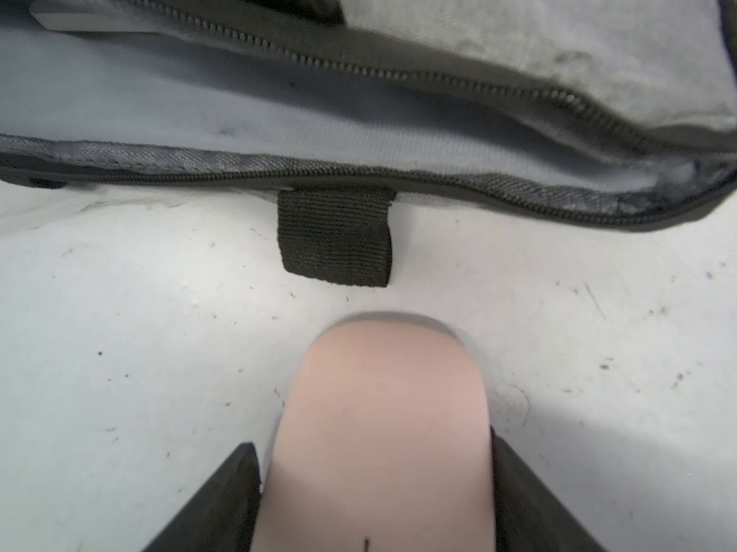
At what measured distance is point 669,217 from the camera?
0.091 meters

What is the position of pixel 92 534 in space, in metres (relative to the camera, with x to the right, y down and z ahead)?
(-0.086, 0.076, 0.103)

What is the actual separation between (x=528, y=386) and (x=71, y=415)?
15.7 cm

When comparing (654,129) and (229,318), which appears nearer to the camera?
(654,129)

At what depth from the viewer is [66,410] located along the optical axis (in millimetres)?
118

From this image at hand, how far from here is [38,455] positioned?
0.114 meters

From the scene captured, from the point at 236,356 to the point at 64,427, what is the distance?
0.064m

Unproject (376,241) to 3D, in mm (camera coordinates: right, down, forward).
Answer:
(2, -10, 104)

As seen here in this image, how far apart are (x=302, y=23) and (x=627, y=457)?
0.136m

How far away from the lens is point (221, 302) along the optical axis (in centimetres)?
12.5

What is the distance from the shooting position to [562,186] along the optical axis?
9.5 cm

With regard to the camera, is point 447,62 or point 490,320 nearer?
point 447,62

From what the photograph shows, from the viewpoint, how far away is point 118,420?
114 mm

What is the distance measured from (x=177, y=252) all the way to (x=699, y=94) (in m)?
0.173

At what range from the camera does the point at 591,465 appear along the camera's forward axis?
0.095 m

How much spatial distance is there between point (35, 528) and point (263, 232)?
11.6 cm

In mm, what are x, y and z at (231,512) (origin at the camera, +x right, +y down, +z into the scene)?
(-32, 52, 78)

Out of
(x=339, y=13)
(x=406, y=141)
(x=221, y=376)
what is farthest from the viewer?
(x=221, y=376)

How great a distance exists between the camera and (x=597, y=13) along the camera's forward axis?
0.082m

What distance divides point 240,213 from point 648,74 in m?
0.138

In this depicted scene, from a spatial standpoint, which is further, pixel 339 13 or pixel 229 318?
pixel 229 318

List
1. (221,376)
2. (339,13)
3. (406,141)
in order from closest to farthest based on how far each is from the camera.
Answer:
(339,13), (406,141), (221,376)

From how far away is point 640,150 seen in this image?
79mm
